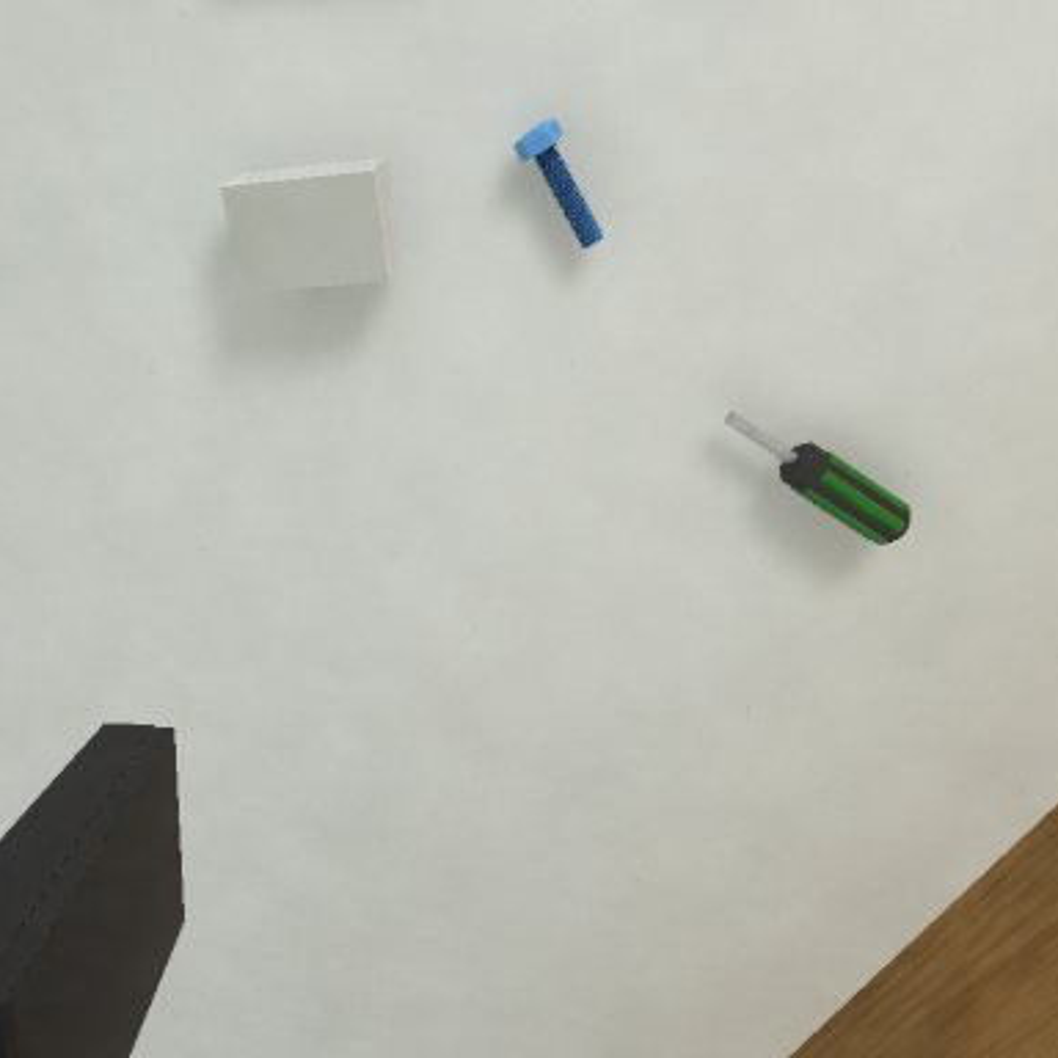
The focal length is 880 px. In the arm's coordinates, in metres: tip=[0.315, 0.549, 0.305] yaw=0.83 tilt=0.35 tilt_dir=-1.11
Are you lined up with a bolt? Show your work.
Bolt: pixel (560, 180)
Spot straight below the gripper: (612, 185)
Offset right in the image: about -0.020 m
Offset up in the image: about 0.003 m
Image right, in the arm's axes = (cos(yaw), sin(yaw)) = (cos(0.83), sin(0.83)) = (0.675, 0.738)
Image up, in the arm's axes = (-sin(yaw), cos(yaw)) = (-0.738, 0.675)
Move = offset right * image right + offset up * image up = -0.020 * (0.675, 0.738) + 0.003 * (-0.738, 0.675) = (-0.016, -0.013) m
Target = tip + move = (0.315, 0.549) + (-0.016, -0.013) = (0.299, 0.536) m
Distance to move = sqrt((-0.016)^2 + (-0.013)^2) = 0.021 m
Lined up (within 0.02 m)? 0.021 >= 0.02, so no
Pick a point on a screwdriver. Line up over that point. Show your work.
Screwdriver: pixel (836, 486)
Spot straight below the gripper: (612, 185)
Offset right in the image: about 0.108 m
Offset up in the image: about -0.112 m
Image right, in the arm's axes = (cos(yaw), sin(yaw)) = (cos(0.83), sin(0.83)) = (0.675, 0.738)
Image up, in the arm's axes = (-sin(yaw), cos(yaw)) = (-0.738, 0.675)
Move = offset right * image right + offset up * image up = 0.108 * (0.675, 0.738) + (-0.112) * (-0.738, 0.675) = (0.156, 0.004) m
Target = tip + move = (0.315, 0.549) + (0.156, 0.004) = (0.471, 0.553) m
Distance to move = sqrt(0.156^2 + 0.004^2) = 0.156 m
Lined up before moving (within 0.02 m)? 0.156 >= 0.02, so no
